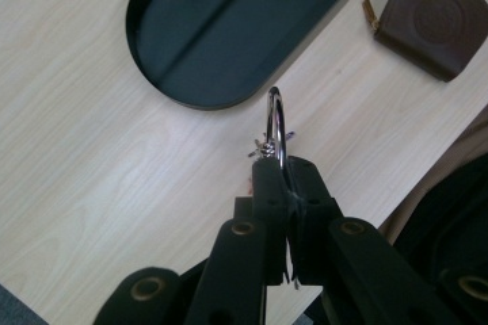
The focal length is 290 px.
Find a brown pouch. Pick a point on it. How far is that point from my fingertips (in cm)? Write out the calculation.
Where the fingertips would meet: at (280, 179), depth ≈ 11.2 cm
Brown pouch: at (434, 30), depth ≈ 30.0 cm
Forward = object depth − fingertip depth = 30.0 − 11.2 = 18.8 cm
Right of the fingertips ≈ 17.7 cm
Down from the fingertips ≈ -14.2 cm
Straight-line distance = √(forward² + right² + down²) = √(18.8² + 17.7² + (-14.2)²) = 29.5 cm
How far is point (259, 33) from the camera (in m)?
0.31
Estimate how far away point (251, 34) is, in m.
0.31
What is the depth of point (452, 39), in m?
0.30
